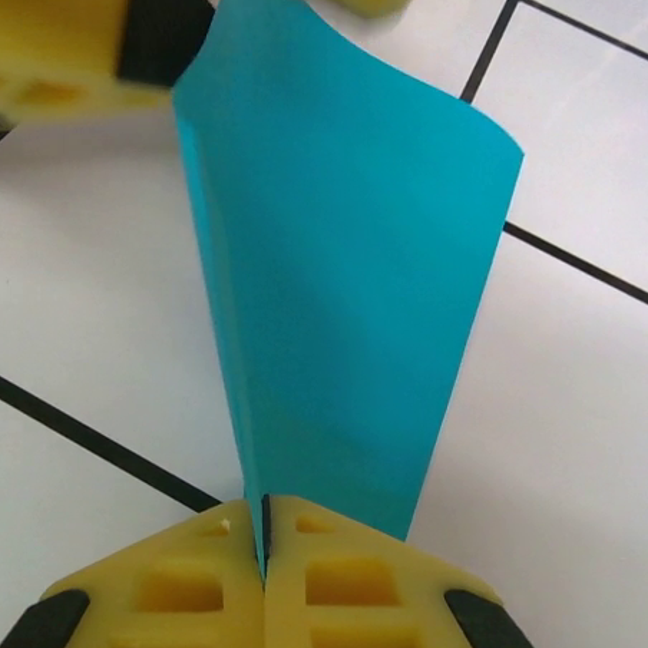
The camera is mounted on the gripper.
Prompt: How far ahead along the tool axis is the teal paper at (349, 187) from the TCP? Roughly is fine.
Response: 0.07 m

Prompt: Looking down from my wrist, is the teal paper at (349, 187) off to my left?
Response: No

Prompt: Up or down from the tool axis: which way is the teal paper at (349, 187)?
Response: Up

